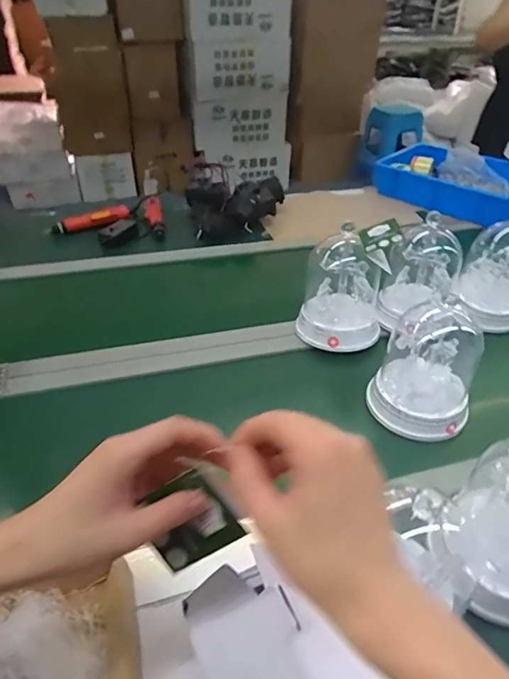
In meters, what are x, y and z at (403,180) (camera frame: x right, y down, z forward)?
(0.430, -0.457, 1.377)

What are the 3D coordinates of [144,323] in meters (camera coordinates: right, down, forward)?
(-0.295, -0.042, 1.270)

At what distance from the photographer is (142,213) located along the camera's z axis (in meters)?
1.275

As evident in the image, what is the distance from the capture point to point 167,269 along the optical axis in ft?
3.821

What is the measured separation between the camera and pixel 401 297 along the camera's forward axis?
0.943 metres

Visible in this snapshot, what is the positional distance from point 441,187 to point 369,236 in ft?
2.283

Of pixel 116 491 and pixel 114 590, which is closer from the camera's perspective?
pixel 116 491

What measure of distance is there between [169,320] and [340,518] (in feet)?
3.603

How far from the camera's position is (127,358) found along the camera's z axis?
822 millimetres

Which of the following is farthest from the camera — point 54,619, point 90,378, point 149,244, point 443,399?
point 149,244

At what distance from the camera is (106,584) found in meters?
0.499

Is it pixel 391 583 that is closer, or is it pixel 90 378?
pixel 391 583

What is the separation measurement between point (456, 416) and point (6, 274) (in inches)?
37.49

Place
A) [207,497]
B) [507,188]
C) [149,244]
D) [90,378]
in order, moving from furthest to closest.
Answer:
[507,188], [149,244], [90,378], [207,497]

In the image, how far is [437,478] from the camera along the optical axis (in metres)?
0.635

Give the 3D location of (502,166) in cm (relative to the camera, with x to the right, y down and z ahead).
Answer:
(71.7, -49.8, 137.7)

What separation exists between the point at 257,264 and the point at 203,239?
0.148 meters

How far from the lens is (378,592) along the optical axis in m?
0.225

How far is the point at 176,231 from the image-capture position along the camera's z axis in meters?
1.204

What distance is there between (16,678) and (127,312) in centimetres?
89.9

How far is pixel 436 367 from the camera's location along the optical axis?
0.733 m

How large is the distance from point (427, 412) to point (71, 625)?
523 millimetres

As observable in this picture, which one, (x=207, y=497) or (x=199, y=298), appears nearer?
(x=207, y=497)
